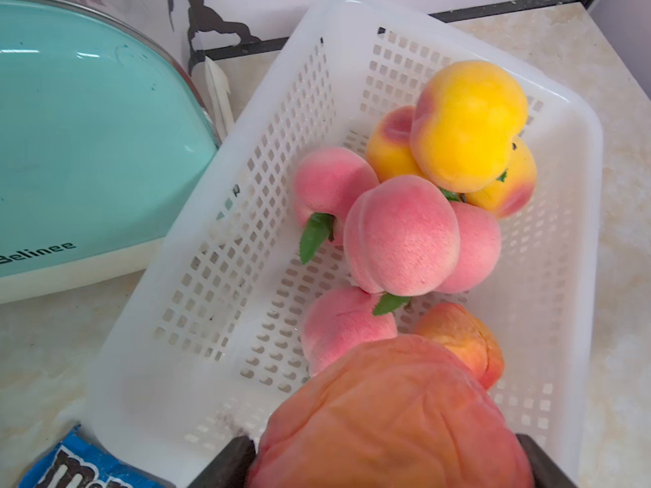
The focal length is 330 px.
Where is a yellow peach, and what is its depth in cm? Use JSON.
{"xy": [470, 117], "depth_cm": 21.6}
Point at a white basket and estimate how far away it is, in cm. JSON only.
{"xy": [199, 365], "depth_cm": 21.7}
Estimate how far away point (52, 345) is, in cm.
24.4
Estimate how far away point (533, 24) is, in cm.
47.7
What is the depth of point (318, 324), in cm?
21.9
